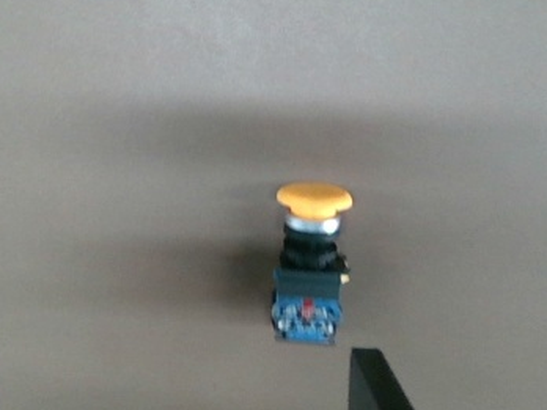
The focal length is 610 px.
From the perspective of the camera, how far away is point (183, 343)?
0.361m

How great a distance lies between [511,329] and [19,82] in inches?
12.14

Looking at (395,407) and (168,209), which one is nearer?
(395,407)

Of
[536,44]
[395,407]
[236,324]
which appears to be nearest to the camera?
[395,407]

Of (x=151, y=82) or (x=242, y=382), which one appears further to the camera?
(x=242, y=382)

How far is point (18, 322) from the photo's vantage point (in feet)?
1.171

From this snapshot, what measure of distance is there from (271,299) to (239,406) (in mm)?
69

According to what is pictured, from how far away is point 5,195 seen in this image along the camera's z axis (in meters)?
0.339

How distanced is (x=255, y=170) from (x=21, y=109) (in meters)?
0.136

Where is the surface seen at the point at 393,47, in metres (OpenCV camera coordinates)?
(0.063, -0.084, 0.324)

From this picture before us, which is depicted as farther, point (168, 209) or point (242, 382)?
point (242, 382)

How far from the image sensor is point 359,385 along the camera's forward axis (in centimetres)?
14.5

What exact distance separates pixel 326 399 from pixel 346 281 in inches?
2.84

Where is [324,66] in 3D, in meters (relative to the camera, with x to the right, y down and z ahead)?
(0.027, -0.075, 0.325)

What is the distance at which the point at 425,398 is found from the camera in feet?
1.212

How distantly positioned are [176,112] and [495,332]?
21.7 cm

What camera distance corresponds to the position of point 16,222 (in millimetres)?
343

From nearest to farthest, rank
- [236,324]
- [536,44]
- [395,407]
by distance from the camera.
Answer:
[395,407]
[536,44]
[236,324]

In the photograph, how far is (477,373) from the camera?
366 mm

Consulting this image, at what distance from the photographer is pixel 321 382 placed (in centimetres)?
36.7

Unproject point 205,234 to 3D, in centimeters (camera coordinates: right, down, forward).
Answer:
(-3.9, 1.6, 34.6)

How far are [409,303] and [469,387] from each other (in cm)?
6.0

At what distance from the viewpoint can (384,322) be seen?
35.9 centimetres
